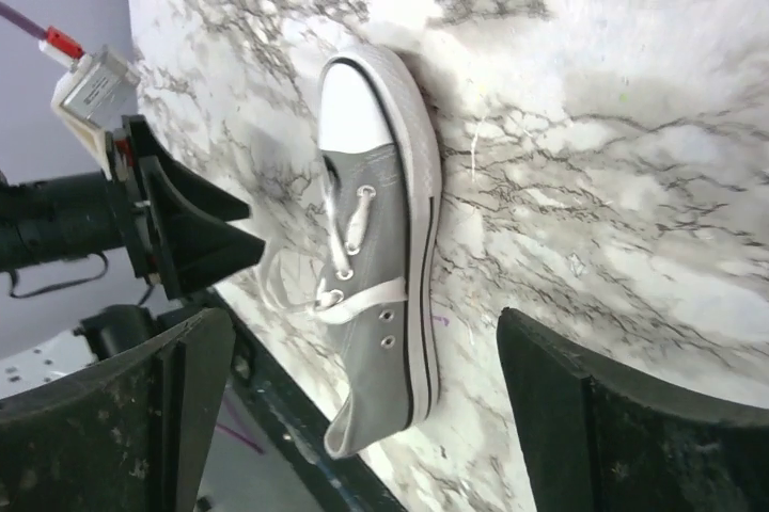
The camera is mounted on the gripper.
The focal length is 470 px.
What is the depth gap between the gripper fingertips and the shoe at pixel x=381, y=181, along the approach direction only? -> 111 millimetres
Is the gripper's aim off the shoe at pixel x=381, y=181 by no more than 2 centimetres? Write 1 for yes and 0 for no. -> 0
